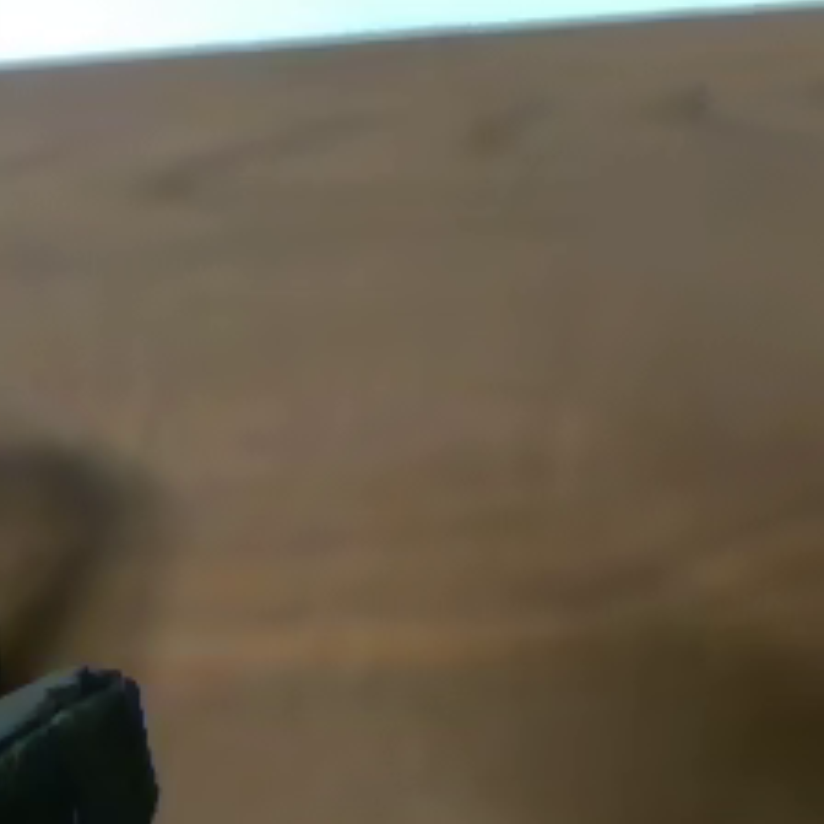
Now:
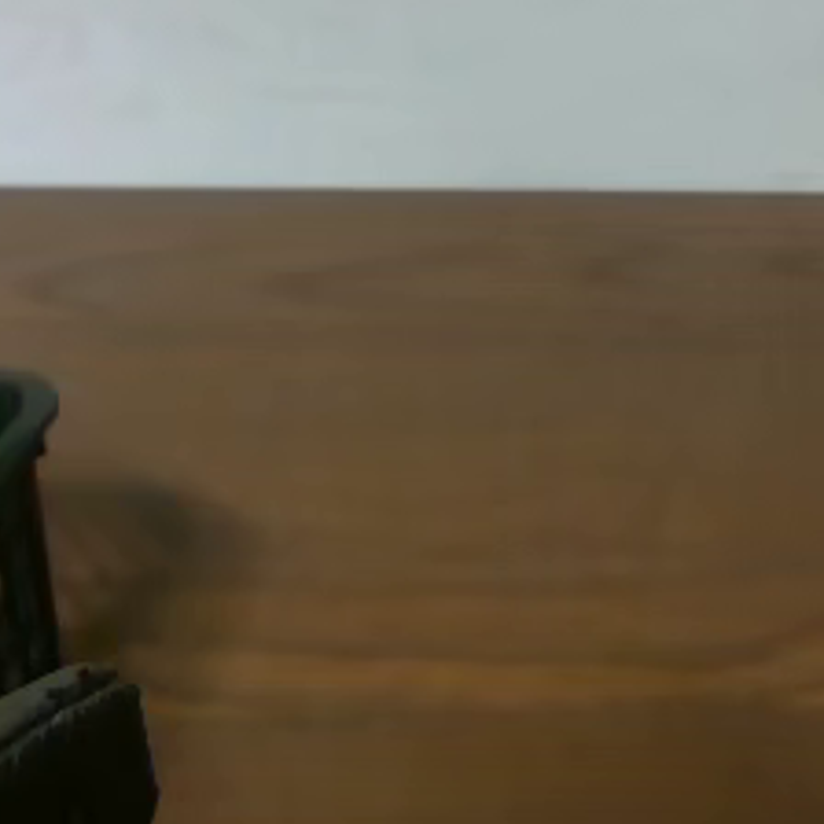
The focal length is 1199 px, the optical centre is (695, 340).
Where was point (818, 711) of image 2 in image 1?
[701, 636]
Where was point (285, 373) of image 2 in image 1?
[169, 297]
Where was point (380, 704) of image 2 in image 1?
[308, 669]
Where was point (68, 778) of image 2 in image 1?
on the gripper
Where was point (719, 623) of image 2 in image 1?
[610, 551]
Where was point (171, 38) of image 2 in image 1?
out of view
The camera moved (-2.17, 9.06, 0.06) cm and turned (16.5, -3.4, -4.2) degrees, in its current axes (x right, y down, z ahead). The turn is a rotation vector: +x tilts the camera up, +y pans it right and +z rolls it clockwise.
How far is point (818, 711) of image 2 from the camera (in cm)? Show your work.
In image 1: (701, 636)
Lens distortion: small
Without the rotation = (701, 636) rotated by (-16.5, 3.4, 4.2) degrees = (740, 1046)
Parallax in y = 1046 − 711 = 335 px
Pixels from centre = 1046 − 340 = 706 px
Depth = (focal length × move down − pixels from centre × move ahead) / parallax = (1199 × 9.06 − 706 × 0.06) / 335 = (10862.94 − 42.36) / 335 = 10820.58 / 335 = 32.3 cm
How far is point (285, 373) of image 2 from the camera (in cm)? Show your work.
In image 1: (169, 297)
Lens distortion: small
Without the rotation = (169, 297) rotated by (-16.5, 3.4, 4.2) degrees = (231, 609)
Parallax in y = 609 − 373 = 236 px
Pixels from centre = 609 − 340 = 269 px
Depth = (focal length × move down − pixels from centre × move ahead) / parallax = (1199 × 9.06 − 269 × 0.06) / 236 = (10862.94 − 16.14) / 236 = 10846.8 / 236 = 46.0 cm
